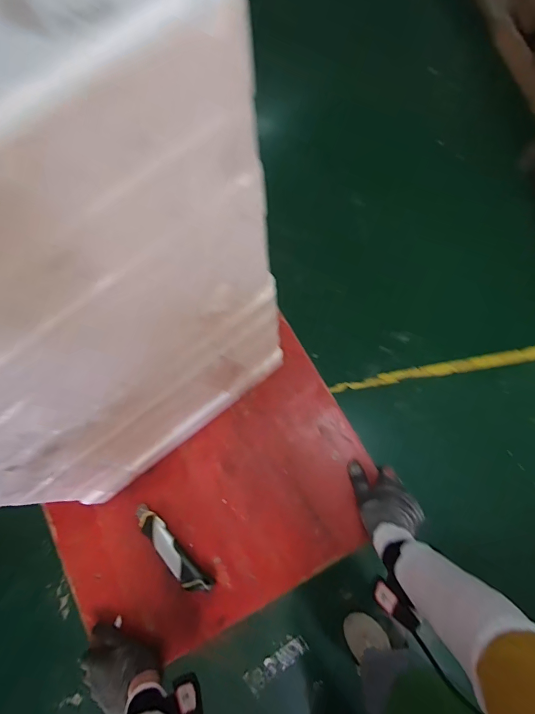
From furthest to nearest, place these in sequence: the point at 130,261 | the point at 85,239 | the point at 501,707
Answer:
the point at 501,707 → the point at 130,261 → the point at 85,239

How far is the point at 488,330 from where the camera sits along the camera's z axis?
1422mm

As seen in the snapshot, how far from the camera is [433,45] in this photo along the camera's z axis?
6.975ft

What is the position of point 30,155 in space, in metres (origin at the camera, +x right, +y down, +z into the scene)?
(-0.098, -0.083, 0.161)

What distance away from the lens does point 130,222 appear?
22.2 cm

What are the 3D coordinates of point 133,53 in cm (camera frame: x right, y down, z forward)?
(-5.5, -12.5, 16.0)

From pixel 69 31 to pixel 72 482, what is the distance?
464 mm

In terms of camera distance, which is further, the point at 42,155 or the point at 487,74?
the point at 487,74

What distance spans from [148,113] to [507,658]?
423 millimetres

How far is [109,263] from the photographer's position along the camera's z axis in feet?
0.770

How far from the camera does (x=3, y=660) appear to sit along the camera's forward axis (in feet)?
3.681

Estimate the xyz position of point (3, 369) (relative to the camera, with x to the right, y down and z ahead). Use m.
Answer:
(-0.163, 0.008, 0.240)

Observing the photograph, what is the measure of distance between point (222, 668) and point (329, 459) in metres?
0.898

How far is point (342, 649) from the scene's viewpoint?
3.646ft

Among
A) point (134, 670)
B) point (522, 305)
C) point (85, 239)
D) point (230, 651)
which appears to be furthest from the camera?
point (522, 305)

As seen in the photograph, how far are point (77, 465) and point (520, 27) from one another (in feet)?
7.763

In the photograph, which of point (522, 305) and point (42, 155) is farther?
point (522, 305)

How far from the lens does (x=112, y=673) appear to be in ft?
1.766

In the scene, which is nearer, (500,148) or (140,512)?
(140,512)

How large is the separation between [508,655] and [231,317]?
0.364 m

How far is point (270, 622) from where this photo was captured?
1175 mm

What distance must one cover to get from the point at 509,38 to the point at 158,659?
8.374ft

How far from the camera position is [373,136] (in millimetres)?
2538
